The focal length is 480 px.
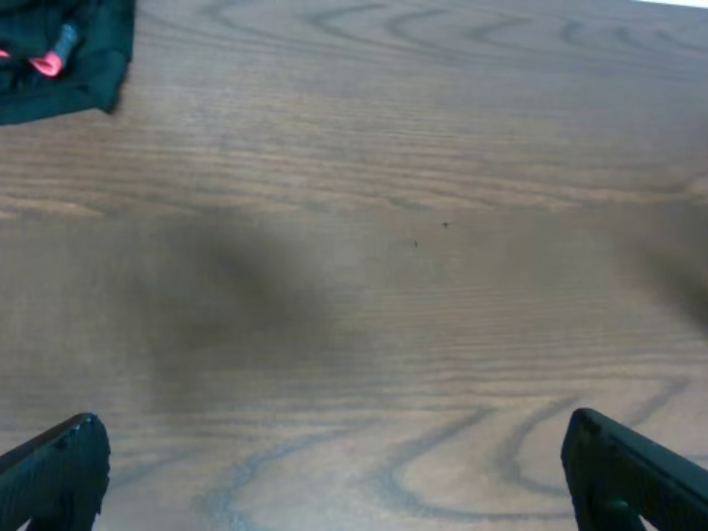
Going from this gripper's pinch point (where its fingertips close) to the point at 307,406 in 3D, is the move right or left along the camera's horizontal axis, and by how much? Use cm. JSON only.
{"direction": "left", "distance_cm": 2.7}

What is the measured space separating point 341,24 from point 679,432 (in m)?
0.51

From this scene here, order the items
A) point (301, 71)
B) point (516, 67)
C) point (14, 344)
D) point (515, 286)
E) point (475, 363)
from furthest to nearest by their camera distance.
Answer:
1. point (516, 67)
2. point (301, 71)
3. point (515, 286)
4. point (475, 363)
5. point (14, 344)

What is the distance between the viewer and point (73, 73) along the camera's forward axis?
1.237 ft

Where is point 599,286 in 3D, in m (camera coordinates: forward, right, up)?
(0.453, 0.226, -0.020)

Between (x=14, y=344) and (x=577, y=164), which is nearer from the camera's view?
(x=14, y=344)

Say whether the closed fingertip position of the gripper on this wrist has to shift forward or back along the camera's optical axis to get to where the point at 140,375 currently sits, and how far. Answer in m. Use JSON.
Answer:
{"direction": "forward", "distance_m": 0.224}

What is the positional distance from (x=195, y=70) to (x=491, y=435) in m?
0.42

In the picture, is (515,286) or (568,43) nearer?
(515,286)

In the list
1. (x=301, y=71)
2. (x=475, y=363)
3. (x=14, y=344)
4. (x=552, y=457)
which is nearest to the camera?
(x=552, y=457)

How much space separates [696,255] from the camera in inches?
19.80

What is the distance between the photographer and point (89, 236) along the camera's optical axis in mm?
353

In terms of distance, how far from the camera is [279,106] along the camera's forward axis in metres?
0.46

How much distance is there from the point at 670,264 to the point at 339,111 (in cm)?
36.0

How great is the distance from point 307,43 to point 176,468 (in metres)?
0.42

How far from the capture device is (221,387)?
33.0 centimetres

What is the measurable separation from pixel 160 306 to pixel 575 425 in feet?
1.03

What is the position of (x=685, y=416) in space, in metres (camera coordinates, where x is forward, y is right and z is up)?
(0.414, 0.277, -0.127)

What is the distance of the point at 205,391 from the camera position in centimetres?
32.6

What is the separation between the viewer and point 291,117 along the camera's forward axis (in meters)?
0.45

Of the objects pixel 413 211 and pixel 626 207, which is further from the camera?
pixel 626 207

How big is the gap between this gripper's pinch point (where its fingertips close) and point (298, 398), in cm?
25.5

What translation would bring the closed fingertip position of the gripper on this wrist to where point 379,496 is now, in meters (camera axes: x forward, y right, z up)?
(0.230, 0.024, -0.123)

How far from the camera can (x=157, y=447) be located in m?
0.30

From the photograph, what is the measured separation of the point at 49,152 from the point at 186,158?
10.9cm

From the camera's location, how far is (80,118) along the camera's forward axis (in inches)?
15.58

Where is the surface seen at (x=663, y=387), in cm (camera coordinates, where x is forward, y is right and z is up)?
(42.1, 26.3, -10.4)
